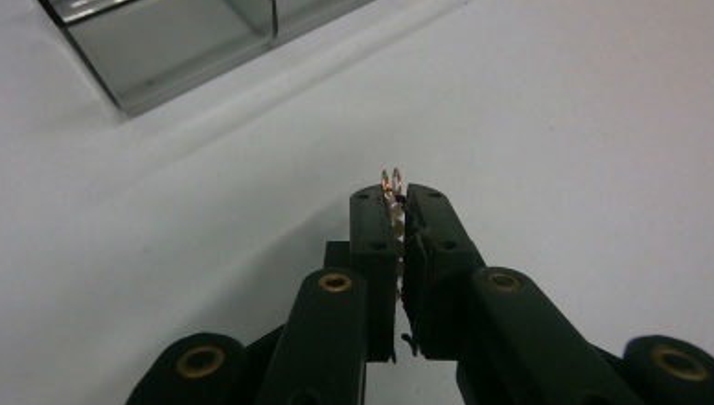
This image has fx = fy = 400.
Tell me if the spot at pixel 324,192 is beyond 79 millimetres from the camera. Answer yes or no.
Yes.
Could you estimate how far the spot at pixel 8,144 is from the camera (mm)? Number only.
130
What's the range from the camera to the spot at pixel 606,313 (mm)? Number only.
131
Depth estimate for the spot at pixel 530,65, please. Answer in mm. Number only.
174
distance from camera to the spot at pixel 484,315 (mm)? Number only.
65
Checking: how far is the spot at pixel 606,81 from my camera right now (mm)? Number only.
175
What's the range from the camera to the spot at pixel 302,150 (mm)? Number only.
143
